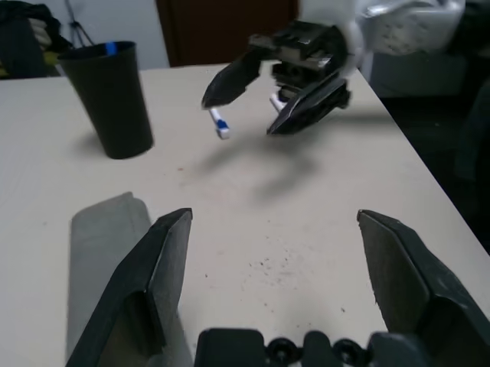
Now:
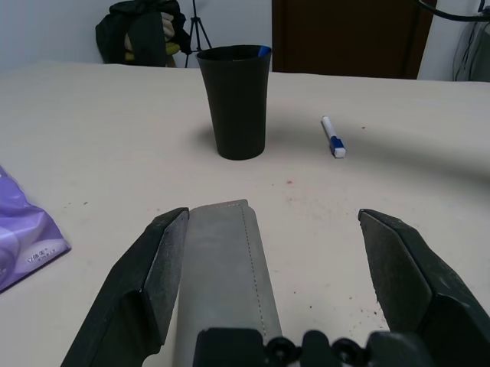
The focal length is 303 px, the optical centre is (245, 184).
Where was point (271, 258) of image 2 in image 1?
hidden
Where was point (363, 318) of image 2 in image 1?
[252, 272]
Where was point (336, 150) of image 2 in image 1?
[221, 131]
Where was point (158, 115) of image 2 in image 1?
[37, 129]
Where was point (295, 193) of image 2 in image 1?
[186, 178]
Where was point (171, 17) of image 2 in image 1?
[43, 23]
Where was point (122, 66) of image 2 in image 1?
out of view
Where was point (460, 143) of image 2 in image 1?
hidden
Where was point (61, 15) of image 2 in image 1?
out of view
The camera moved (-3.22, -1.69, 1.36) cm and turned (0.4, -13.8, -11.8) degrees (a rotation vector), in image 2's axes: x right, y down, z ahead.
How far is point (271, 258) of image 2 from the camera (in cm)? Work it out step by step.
Match in image 1: hidden, so can't triangulate
Depth ≈ 23.0 cm
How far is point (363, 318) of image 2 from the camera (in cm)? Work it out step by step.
Match in image 1: (252, 272)
Lens distortion: small
With the camera's turn undone = (252, 272) rotated by (-0.4, 13.8, 11.8) degrees = (307, 284)
Parallax in x = 307 - 363 = -56 px
Pixels from centre = 307 - 245 = 62 px
Depth = (focal length · move right - pixels from centre · move ahead) / parallax = (303 · (-3.22) - 62 · 1.36) / (-56) = (-975.66 - 84.32) / (-56) = -1059.98 / (-56) = 18.9 cm
